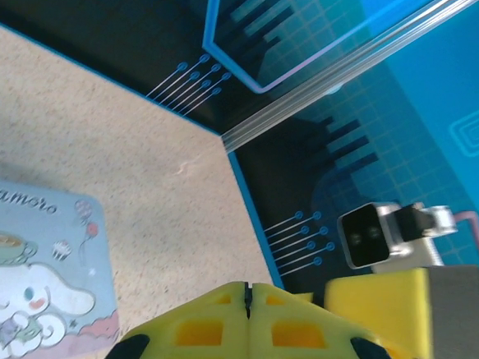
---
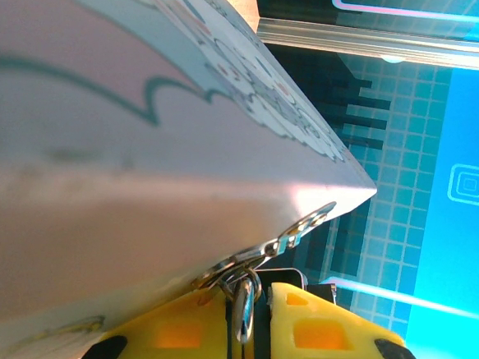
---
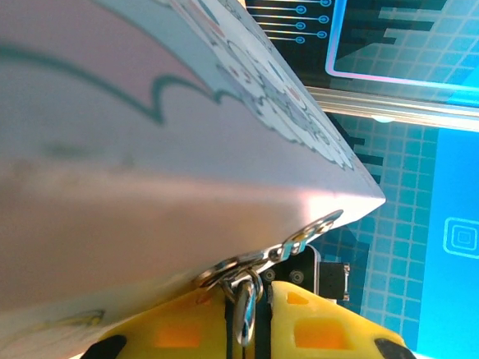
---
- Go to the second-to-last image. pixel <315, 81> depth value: 0.703 m.
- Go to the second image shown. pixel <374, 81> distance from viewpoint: 0.681 m.
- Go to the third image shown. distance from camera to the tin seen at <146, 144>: 0.039 m.
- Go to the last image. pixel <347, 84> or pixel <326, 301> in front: Pixel <326, 301>.
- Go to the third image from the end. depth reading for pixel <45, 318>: 0.212 m.
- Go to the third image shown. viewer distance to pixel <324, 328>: 0.069 m.
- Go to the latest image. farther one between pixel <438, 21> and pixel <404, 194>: Pixel <404, 194>.
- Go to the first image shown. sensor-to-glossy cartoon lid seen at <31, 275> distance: 0.217 m.
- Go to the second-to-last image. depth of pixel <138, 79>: 0.044 m.
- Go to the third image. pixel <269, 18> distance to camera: 0.577 m.
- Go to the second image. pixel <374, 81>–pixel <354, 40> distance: 0.097 m.
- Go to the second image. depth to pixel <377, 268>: 0.629 m.
